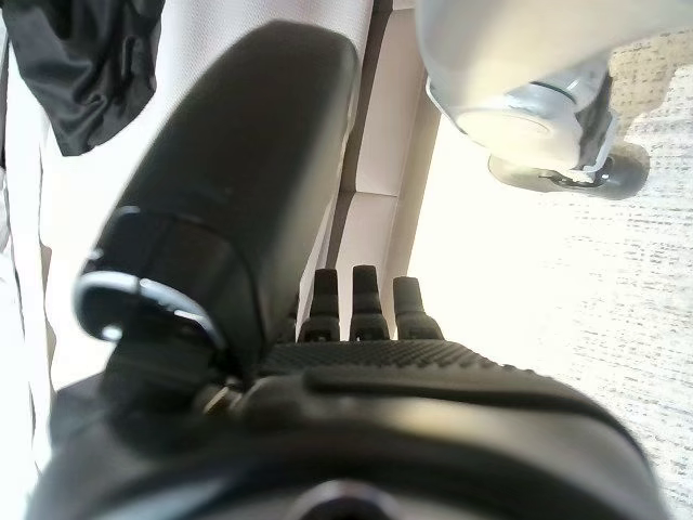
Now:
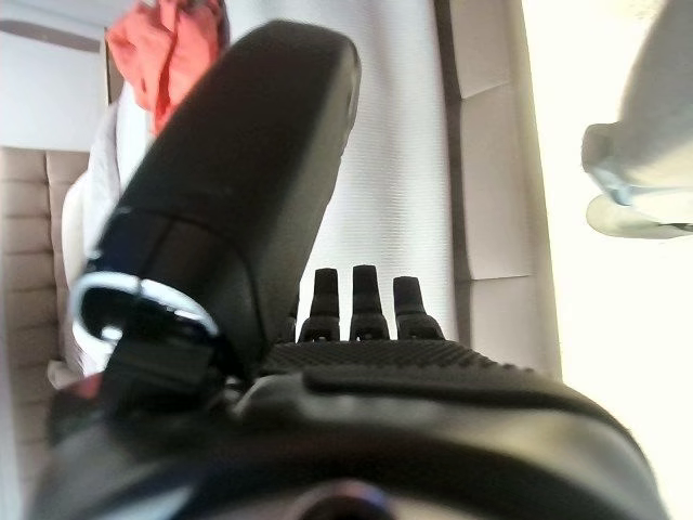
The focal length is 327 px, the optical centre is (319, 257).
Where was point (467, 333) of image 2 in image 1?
[340, 238]
